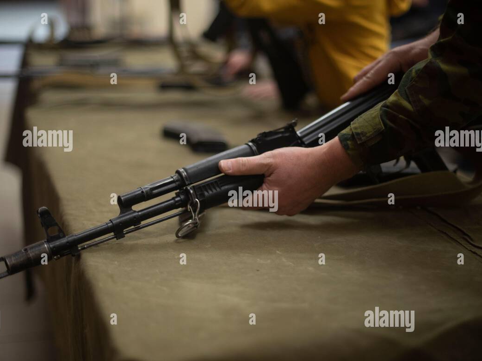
<question>The canvas sling strap located at (421, 187) is less than 47 centimetres from camera, true? True or false?</question>
<answer>false</answer>
<question>The metal clip located at (190, 216) is less than 50 centimetres from camera, true? True or false?</question>
<answer>false</answer>
<question>The assault rifle located at (200, 189) is less than 230 centimetres from camera, true? True or false?</question>
<answer>true</answer>
<question>The point at (318, 359) is less than 49 centimetres from camera, true? True or false?</question>
<answer>false</answer>
